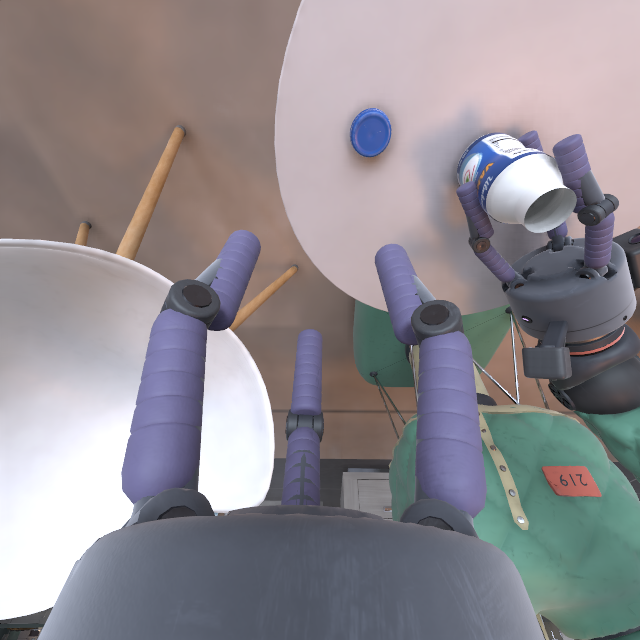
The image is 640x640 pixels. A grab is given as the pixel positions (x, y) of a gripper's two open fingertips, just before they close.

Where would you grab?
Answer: [[502, 240], [619, 190]]

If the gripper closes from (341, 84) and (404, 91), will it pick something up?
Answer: No

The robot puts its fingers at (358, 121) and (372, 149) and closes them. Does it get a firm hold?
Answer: No

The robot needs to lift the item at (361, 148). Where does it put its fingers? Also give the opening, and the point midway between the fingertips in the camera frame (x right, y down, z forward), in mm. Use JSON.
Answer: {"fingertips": [[342, 154], [400, 108]], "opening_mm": 54, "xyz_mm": [41, -154, 234]}

